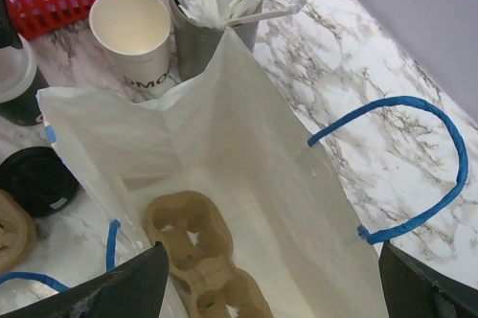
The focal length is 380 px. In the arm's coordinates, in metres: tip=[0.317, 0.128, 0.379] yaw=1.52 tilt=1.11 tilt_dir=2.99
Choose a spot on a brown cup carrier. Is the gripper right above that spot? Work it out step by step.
Brown cup carrier: at (231, 317)
Where the gripper would land: (229, 282)
Error right in the image ≈ 0.005 m
Error up in the image ≈ -0.044 m
Image right, in the arm's axes = (cos(yaw), sin(yaw)) = (cos(1.52), sin(1.52)) = (0.051, 0.999)
Image up, in the arm's axes = (-sin(yaw), cos(yaw)) = (-0.999, 0.051)
Move = error right × image right + error up × image up = 0.005 × (0.051, 0.999) + (-0.044) × (-0.999, 0.051) = (0.044, 0.003) m
Goal = tip + move = (0.317, 0.128) + (0.044, 0.003) = (0.361, 0.131) m
Distance to move = √(0.044² + 0.003²) = 0.044 m
Lined up (within 0.02 m)? 0.044 ≥ 0.02, so no
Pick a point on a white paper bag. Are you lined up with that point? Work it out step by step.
White paper bag: at (222, 136)
Where the gripper would land: (229, 282)
Error right in the image ≈ -0.016 m
Error up in the image ≈ 0.156 m
Image right, in the arm's axes = (cos(yaw), sin(yaw)) = (cos(1.52), sin(1.52)) = (0.051, 0.999)
Image up, in the arm's axes = (-sin(yaw), cos(yaw)) = (-0.999, 0.051)
Move = error right × image right + error up × image up = -0.016 × (0.051, 0.999) + 0.156 × (-0.999, 0.051) = (-0.157, -0.008) m
Goal = tip + move = (0.317, 0.128) + (-0.157, -0.008) = (0.160, 0.120) m
Distance to move = √((-0.157)² + (-0.008)²) = 0.157 m
Lined up (within 0.02 m)? 0.157 ≥ 0.02, so no
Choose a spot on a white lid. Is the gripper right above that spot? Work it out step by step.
White lid: at (8, 69)
Where the gripper would land: (229, 282)
Error right in the image ≈ -0.237 m
Error up in the image ≈ 0.212 m
Image right, in the arm's axes = (cos(yaw), sin(yaw)) = (cos(1.52), sin(1.52)) = (0.051, 0.999)
Image up, in the arm's axes = (-sin(yaw), cos(yaw)) = (-0.999, 0.051)
Move = error right × image right + error up × image up = -0.237 × (0.051, 0.999) + 0.212 × (-0.999, 0.051) = (-0.224, -0.226) m
Goal = tip + move = (0.317, 0.128) + (-0.224, -0.226) = (0.093, -0.098) m
Distance to move = √((-0.224)² + (-0.226)²) = 0.318 m
Lined up (within 0.02 m)? 0.318 ≥ 0.02, so no
